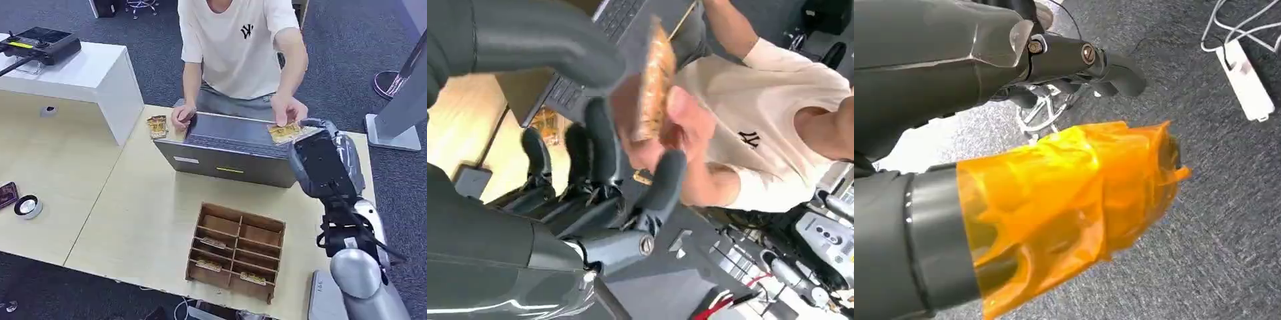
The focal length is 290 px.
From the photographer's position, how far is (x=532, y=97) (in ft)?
0.741

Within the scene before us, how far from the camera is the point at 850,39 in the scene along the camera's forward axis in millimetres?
2572

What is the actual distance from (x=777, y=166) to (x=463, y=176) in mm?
665

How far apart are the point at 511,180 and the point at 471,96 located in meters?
0.179

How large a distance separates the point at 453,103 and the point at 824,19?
10.346ft

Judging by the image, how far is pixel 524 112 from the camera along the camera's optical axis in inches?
8.83

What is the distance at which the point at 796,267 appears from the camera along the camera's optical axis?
167.4cm

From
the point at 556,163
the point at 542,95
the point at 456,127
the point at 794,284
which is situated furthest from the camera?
the point at 794,284

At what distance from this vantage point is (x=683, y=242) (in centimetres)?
364.7

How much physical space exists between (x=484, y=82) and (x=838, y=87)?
2.463 ft

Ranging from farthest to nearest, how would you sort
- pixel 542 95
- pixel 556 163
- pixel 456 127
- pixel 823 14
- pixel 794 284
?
1. pixel 823 14
2. pixel 794 284
3. pixel 556 163
4. pixel 456 127
5. pixel 542 95

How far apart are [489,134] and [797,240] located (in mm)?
1778

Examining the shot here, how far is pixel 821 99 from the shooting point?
69.6 centimetres

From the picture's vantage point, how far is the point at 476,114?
0.435 metres

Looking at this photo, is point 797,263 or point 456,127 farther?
point 797,263

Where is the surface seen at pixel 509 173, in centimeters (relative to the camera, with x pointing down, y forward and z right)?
(2.5, 52.2, -24.4)

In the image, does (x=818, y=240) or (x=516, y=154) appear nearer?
(x=516, y=154)

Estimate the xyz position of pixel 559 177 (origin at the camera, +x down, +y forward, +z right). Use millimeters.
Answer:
(38, 616, -176)

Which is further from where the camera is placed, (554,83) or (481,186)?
(481,186)

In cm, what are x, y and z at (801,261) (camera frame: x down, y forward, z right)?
(58.8, 170.3, 92.1)

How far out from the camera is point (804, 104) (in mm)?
700

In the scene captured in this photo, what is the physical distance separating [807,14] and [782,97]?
8.513 feet

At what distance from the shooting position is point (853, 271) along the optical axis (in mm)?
1545
